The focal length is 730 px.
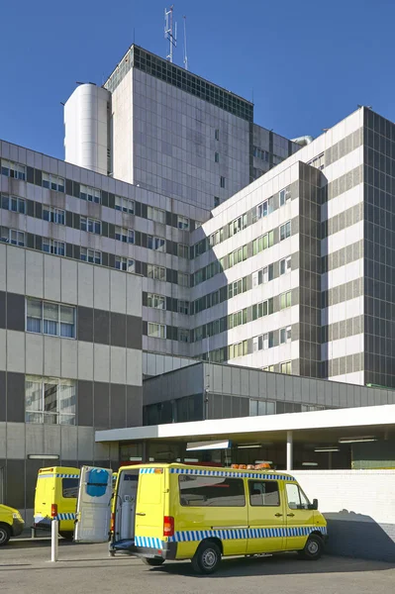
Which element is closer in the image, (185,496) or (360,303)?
(185,496)

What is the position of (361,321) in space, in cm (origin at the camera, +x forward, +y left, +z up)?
(5547, -1245, -184)

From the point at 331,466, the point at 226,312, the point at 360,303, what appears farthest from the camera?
the point at 226,312

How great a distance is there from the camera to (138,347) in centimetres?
3419

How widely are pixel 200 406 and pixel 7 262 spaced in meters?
13.4

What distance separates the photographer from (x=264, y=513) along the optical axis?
17.8 metres

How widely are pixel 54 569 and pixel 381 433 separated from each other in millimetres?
13217

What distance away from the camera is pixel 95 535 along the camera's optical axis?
784 inches

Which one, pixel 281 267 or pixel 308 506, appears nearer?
pixel 308 506

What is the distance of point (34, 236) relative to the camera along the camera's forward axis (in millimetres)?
65312

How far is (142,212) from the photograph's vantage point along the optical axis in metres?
72.8

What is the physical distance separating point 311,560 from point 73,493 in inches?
341

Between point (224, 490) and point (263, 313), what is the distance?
45.6 meters

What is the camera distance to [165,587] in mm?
14203

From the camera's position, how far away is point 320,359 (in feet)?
192

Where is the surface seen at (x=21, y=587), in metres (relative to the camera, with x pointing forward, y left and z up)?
(14.23, 3.42, -5.64)

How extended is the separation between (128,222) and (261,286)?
646 inches

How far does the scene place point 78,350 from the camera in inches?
1265

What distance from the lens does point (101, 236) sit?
6975cm

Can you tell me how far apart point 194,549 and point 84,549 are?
256 inches

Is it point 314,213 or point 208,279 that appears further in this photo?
point 208,279

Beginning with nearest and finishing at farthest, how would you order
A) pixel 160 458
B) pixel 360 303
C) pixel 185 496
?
1. pixel 185 496
2. pixel 160 458
3. pixel 360 303

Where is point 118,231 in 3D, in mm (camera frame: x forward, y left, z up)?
(70938, 7671, 6377)
